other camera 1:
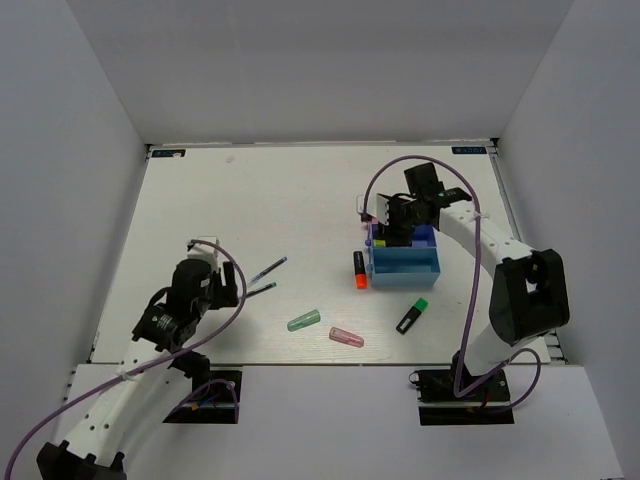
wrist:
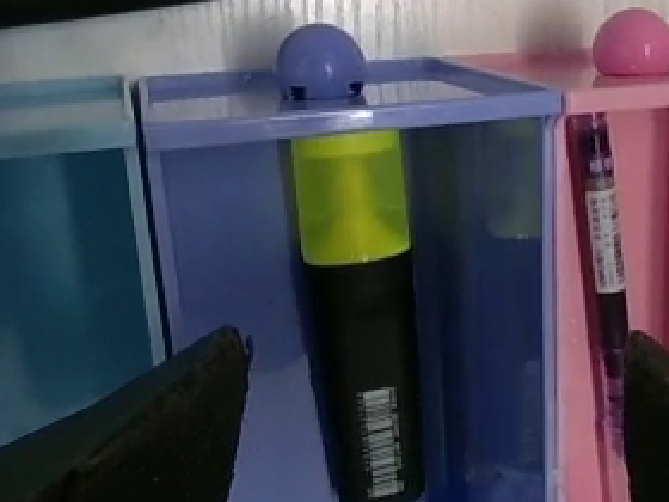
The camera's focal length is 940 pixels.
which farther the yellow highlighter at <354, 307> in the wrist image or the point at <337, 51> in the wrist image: The yellow highlighter at <354, 307> in the wrist image.
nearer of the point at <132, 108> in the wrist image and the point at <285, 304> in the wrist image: The point at <132, 108> in the wrist image.
